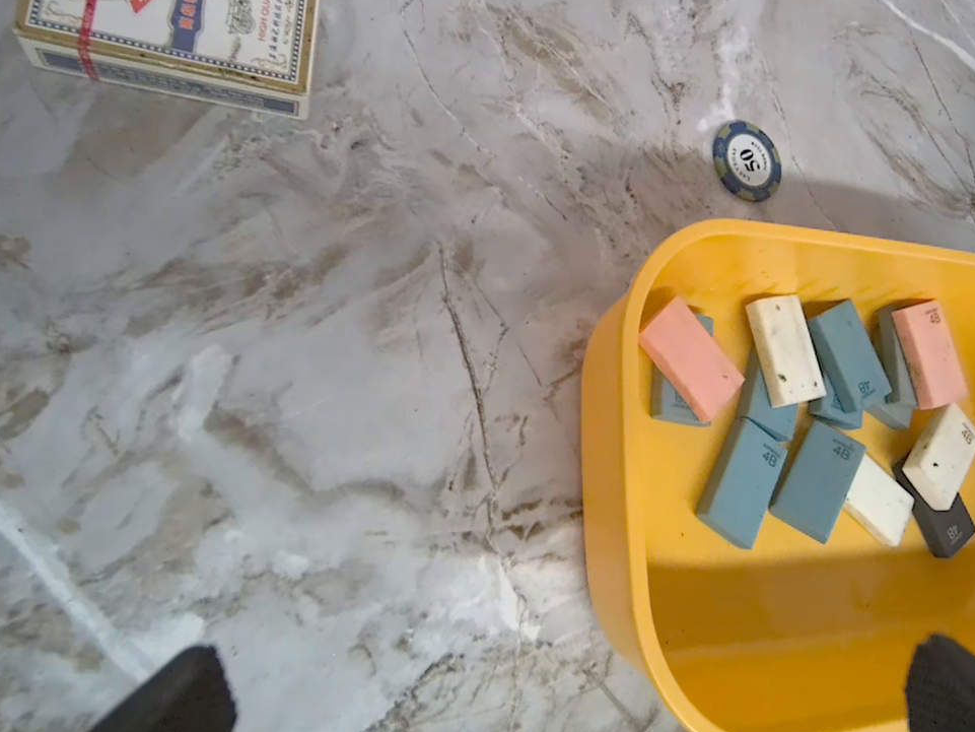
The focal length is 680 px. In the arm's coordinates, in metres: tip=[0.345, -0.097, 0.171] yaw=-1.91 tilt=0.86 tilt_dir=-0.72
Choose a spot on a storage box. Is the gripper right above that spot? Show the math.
Storage box: at (764, 636)
Spot straight below the gripper: (383, 584)
Offset right in the image: about 0.154 m
Offset up in the image: about -0.023 m
Image right, in the arm's axes = (cos(yaw), sin(yaw)) = (cos(-1.91), sin(-1.91)) = (-0.333, -0.943)
Image up, in the arm's axes = (-sin(yaw), cos(yaw)) = (0.943, -0.333)
Move = offset right * image right + offset up * image up = 0.154 * (-0.333, -0.943) + (-0.023) * (0.943, -0.333) = (-0.073, -0.138) m
Goal = tip + move = (0.345, -0.097) + (-0.073, -0.138) = (0.272, -0.235) m
Distance to move = sqrt((-0.073)^2 + (-0.138)^2) = 0.156 m
Lined up (within 0.02 m)? 0.156 >= 0.02, so no
